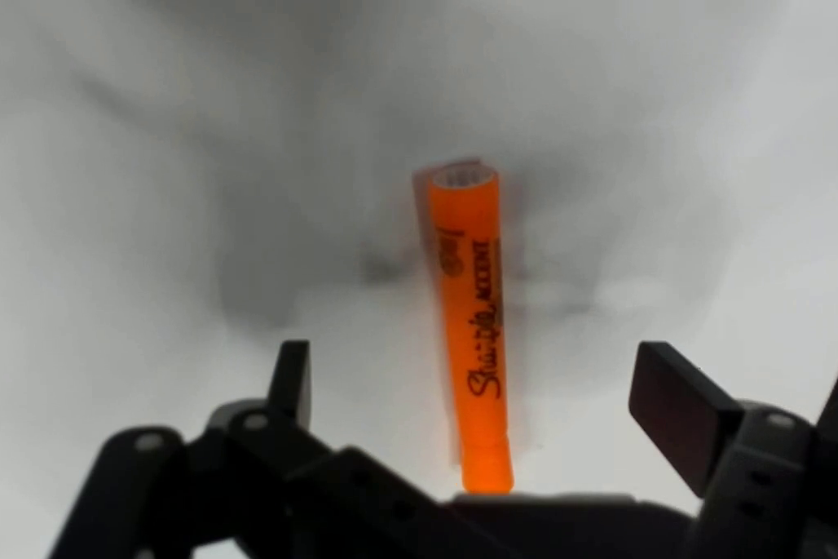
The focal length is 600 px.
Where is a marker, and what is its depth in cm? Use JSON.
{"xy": [463, 184], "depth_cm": 14.9}
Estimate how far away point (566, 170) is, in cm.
16.3
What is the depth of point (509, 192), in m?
0.165
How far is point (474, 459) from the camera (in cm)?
19.7
